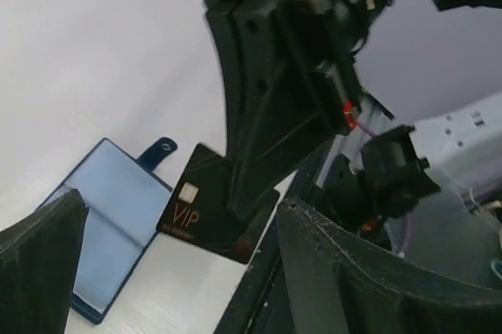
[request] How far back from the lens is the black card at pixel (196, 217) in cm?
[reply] It's about 23.9 centimeters away.
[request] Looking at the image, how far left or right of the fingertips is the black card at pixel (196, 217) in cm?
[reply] About 0.4 centimeters right, I think.
